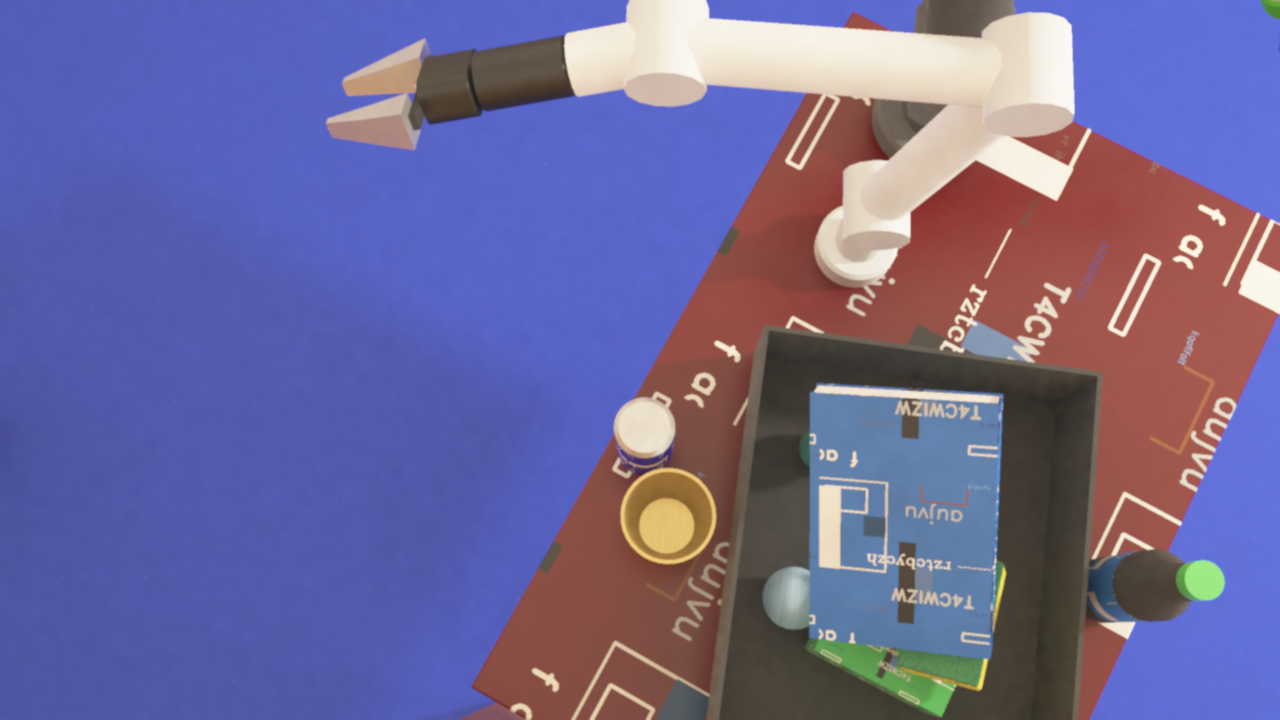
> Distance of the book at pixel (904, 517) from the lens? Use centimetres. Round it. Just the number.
106
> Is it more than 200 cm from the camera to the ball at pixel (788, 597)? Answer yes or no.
No.
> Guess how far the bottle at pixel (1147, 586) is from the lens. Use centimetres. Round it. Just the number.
105
